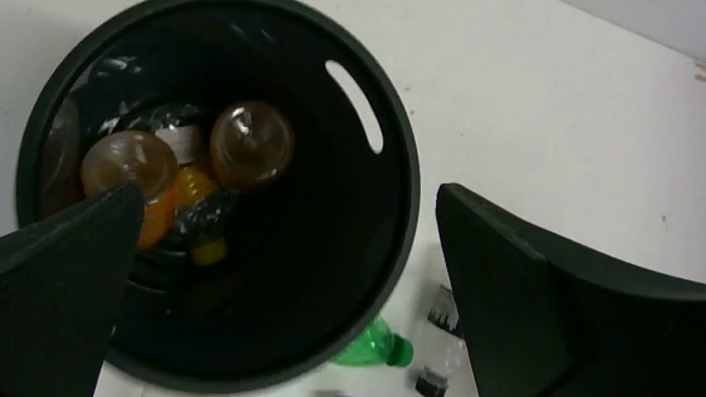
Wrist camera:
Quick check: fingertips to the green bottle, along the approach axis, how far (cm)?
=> roughly 6.1 centimetres
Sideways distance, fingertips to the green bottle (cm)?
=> right 7.3 centimetres
